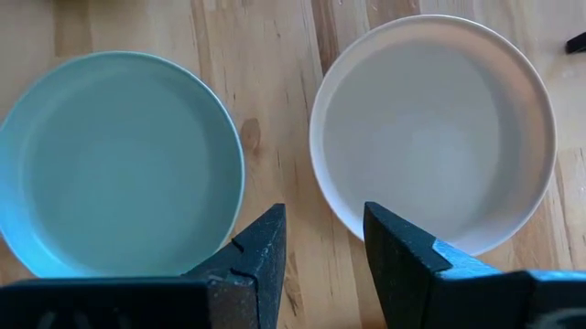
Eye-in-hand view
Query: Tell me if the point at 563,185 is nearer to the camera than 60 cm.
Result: Yes.
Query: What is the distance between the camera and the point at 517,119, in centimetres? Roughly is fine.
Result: Around 24 cm.
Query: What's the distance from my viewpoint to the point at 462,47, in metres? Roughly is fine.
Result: Around 0.24 m.
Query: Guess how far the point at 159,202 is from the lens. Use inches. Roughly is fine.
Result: Around 9 in.
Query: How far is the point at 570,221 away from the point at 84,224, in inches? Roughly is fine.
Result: Around 15 in.
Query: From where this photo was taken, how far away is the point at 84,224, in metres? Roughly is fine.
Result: Around 0.23 m.
